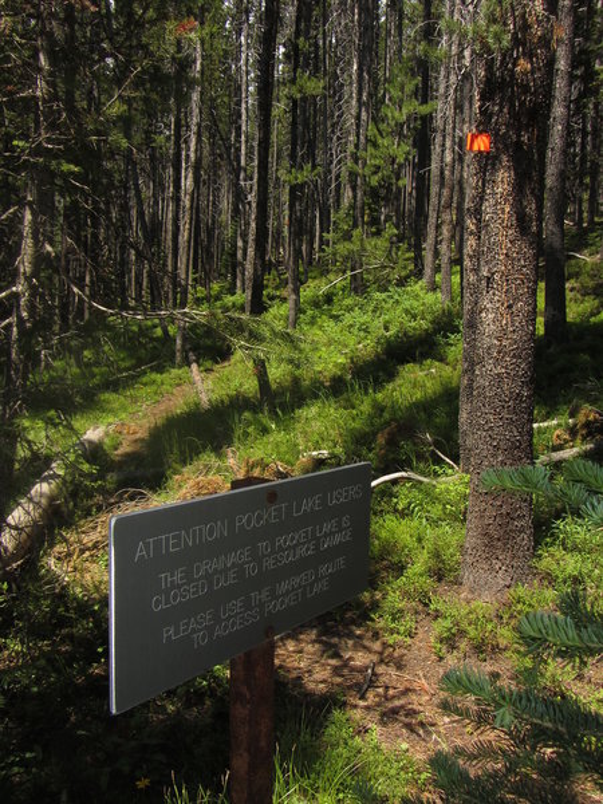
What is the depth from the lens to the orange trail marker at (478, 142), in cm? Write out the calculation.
Opposite edges: (466, 143), (491, 143)
Actual size across the view: about 19.7 cm
Size in the image = 491 - 466 = 25 px
Focal length: about 650 px
Distance from the camera = focal length * actual size / size in the image = 650 * 19.7 / 25 = 512.2 cm
